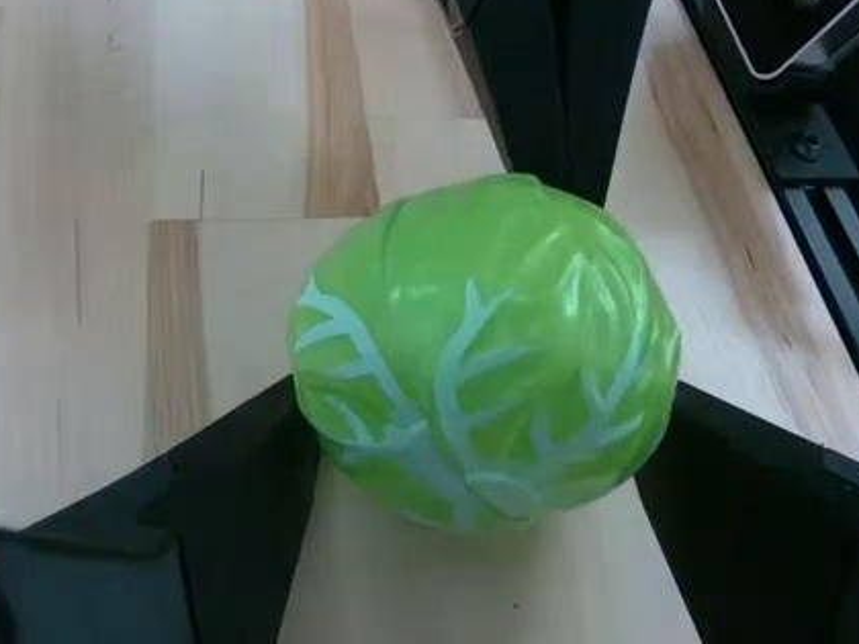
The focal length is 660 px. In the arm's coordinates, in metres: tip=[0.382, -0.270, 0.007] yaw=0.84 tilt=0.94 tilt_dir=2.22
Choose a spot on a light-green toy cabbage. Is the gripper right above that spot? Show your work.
Light-green toy cabbage: at (485, 383)
Spot straight below the gripper: (466, 397)
Offset right in the picture: about -0.009 m, ignoring height (the point only appears right of the landing spot because of the viewpoint)
Offset up in the picture: about -0.012 m, ignoring height (the point only appears above the landing spot because of the viewpoint)
Picture right, in the arm's axes = (cos(yaw), sin(yaw)) = (cos(0.84), sin(0.84)) = (0.667, 0.745)
Picture up, in the arm's axes = (-sin(yaw), cos(yaw)) = (-0.745, 0.667)
Move = offset right * picture right + offset up * picture up = -0.009 * (0.667, 0.745) + (-0.012) * (-0.745, 0.667) = (0.003, -0.015) m
Target = tip + move = (0.382, -0.270) + (0.003, -0.015) = (0.385, -0.285) m
Distance to move = sqrt(0.003^2 + (-0.015)^2) = 0.015 m
Lined up (within 0.02 m)? 0.015 < 0.02, so yes
